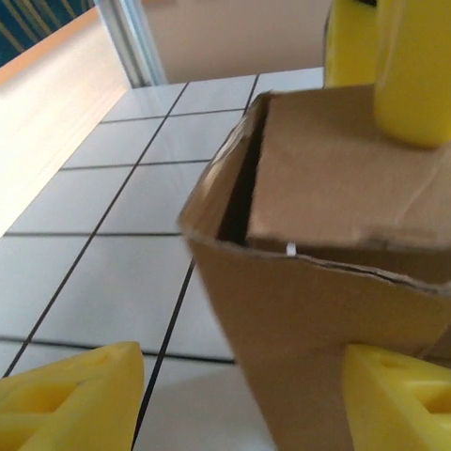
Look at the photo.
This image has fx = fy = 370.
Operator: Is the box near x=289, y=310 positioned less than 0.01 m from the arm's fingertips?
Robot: no
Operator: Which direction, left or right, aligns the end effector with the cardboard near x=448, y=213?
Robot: Pretty sure it's right.
